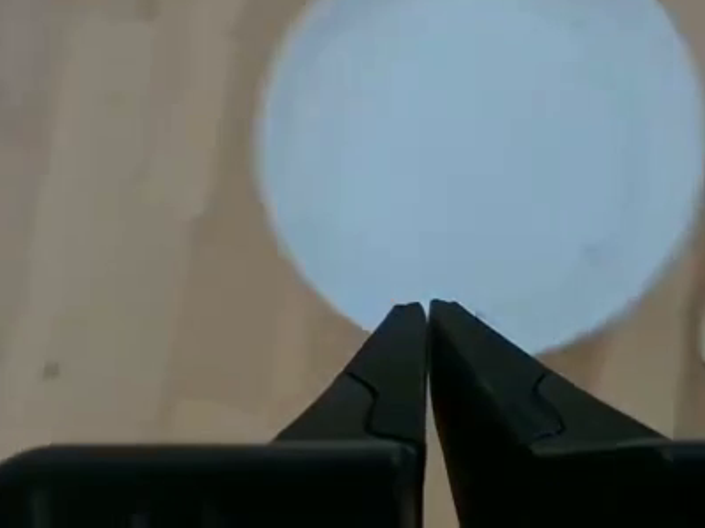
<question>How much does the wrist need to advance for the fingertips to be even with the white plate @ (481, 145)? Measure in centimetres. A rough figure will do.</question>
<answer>about 17 centimeters</answer>
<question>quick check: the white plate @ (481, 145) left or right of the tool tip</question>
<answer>right</answer>
